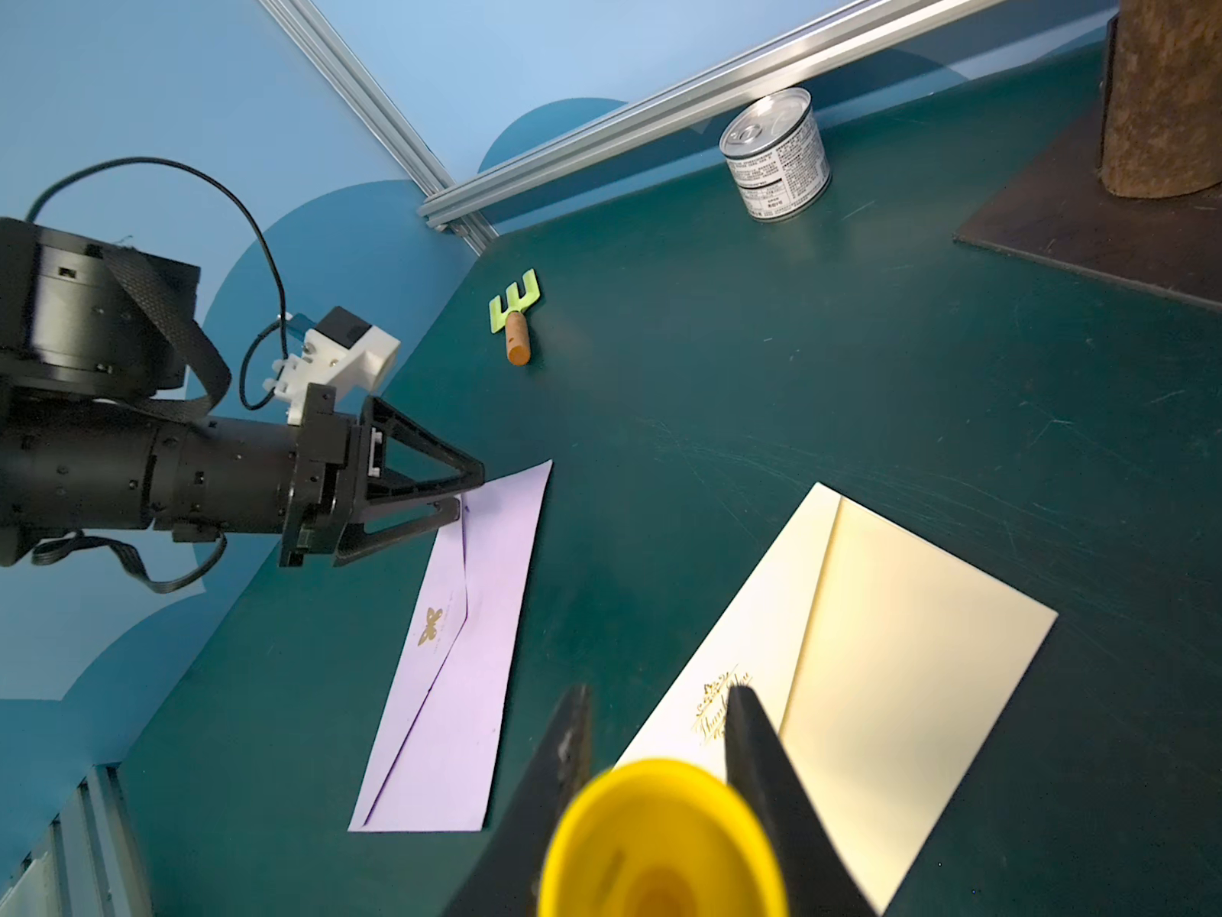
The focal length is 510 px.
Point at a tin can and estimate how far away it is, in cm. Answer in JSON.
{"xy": [778, 155], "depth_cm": 41.3}
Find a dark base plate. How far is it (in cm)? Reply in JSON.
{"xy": [1179, 238], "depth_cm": 25.8}
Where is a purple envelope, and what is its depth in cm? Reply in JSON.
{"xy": [465, 675], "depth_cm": 33.5}
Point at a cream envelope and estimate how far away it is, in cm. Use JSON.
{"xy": [900, 650], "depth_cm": 21.8}
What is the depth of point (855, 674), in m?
0.222
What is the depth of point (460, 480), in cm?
33.1
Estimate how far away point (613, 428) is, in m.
0.403
